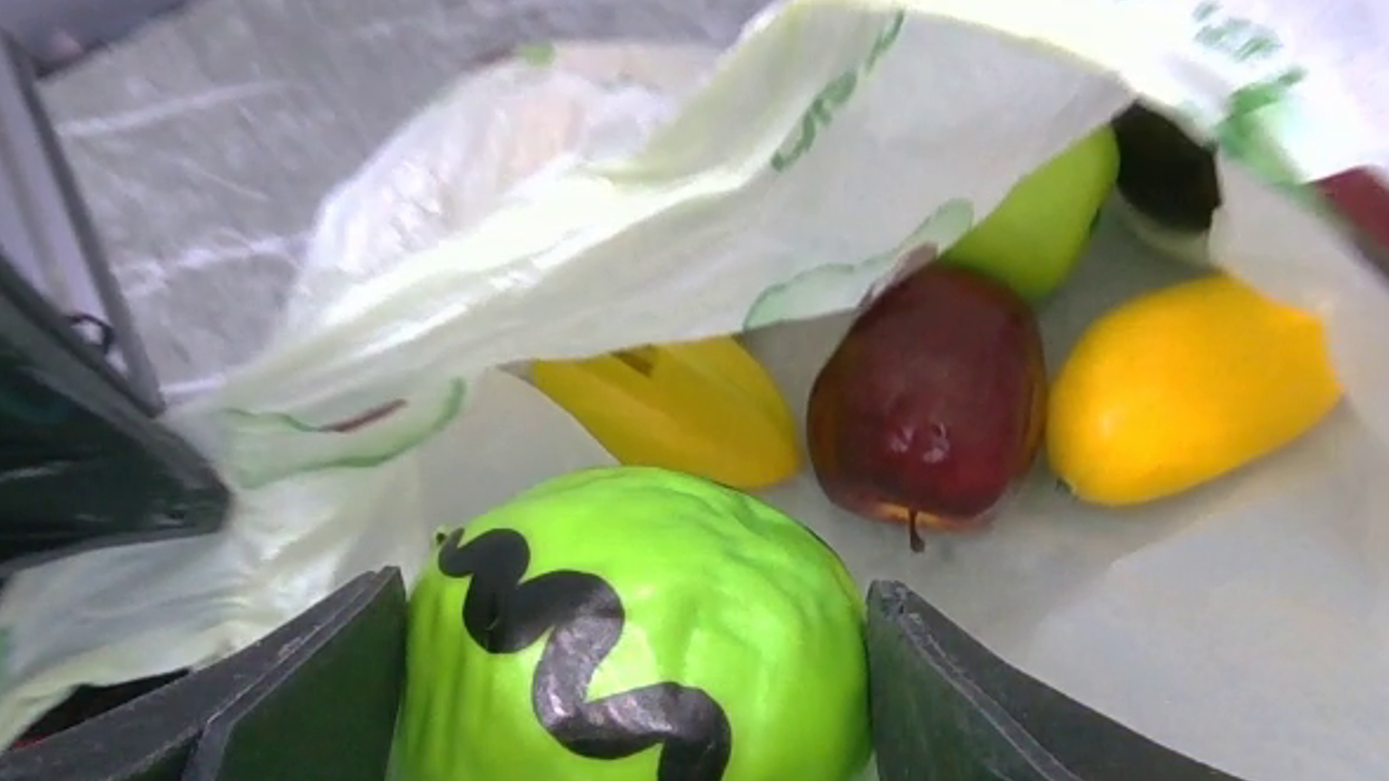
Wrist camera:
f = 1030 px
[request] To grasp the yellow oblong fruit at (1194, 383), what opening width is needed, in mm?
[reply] 62 mm
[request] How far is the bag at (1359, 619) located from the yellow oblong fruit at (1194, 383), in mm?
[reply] 106 mm
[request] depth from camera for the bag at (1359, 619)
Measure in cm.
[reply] 34.0 cm
